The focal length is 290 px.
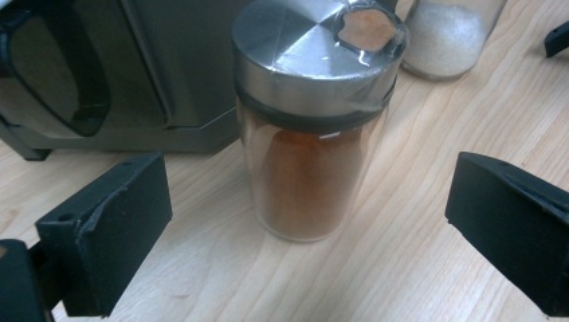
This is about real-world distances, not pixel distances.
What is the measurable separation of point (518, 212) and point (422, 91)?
219 millimetres

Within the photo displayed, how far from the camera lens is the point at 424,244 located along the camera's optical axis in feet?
0.616

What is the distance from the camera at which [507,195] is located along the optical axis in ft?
0.230

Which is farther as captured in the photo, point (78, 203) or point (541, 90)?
point (541, 90)

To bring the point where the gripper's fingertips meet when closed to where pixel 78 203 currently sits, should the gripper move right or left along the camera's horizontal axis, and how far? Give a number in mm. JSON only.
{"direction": "left", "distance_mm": 53}

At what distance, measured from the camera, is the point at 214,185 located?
8.15 inches

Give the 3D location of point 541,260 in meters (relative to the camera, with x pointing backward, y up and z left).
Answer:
(-0.064, -0.022, -0.057)

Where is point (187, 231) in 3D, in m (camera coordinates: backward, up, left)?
(-0.188, -0.045, 0.063)

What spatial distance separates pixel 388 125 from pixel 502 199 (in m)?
0.174

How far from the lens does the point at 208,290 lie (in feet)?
0.558

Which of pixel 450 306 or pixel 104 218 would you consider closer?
pixel 104 218

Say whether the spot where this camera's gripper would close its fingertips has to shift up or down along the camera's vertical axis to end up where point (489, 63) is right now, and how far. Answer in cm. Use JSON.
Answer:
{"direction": "up", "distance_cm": 9.9}

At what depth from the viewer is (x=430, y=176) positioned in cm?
21.5

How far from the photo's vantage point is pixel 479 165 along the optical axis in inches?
3.04

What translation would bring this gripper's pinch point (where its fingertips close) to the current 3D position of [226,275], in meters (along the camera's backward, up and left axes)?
(-0.063, -0.067, 0.045)

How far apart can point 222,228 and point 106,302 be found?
0.418 ft

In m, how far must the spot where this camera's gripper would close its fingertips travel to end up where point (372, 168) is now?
0.118

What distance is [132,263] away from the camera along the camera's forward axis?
0.071 metres

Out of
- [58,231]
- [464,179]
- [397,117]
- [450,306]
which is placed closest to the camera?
[58,231]

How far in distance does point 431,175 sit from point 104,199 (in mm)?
212

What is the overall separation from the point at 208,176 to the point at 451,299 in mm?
174

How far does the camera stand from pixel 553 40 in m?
0.294

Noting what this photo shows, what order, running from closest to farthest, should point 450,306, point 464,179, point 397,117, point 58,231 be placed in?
point 58,231
point 464,179
point 450,306
point 397,117

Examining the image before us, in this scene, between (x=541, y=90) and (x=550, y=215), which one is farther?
(x=541, y=90)

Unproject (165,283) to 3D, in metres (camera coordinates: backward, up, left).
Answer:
(-0.171, -0.072, 0.070)

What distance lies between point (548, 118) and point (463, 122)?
2.91 inches

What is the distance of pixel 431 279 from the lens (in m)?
0.176
